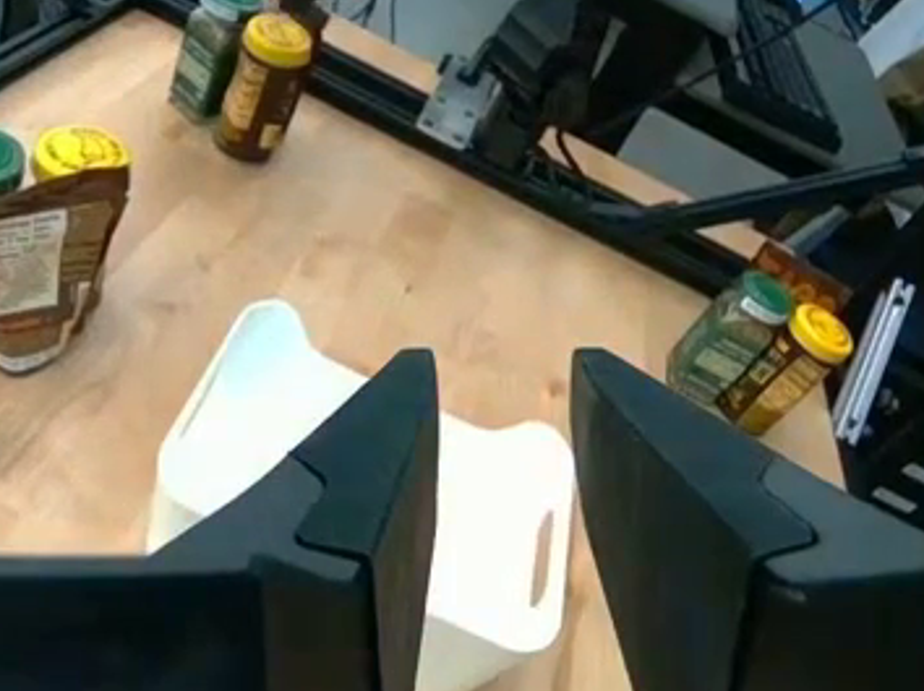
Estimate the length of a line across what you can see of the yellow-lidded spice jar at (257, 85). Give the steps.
Actual size ~ 5.0 cm
Edge pixels: (233, 78), (298, 98)
Apparent size = sqrt((298 - 233)**2 + (98 - 78)**2) = 68 px
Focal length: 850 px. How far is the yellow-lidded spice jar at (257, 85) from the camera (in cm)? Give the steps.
Depth = focal length * actual size / apparent size = 850 * 5.0 / 68 = 62.5 cm
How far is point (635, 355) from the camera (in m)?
0.690
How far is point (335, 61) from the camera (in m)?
0.814
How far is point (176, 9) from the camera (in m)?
0.771
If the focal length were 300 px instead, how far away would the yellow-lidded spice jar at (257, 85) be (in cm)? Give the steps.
Depth = focal length * actual size / apparent size = 300 * 5.0 / 68 = 22.1 cm
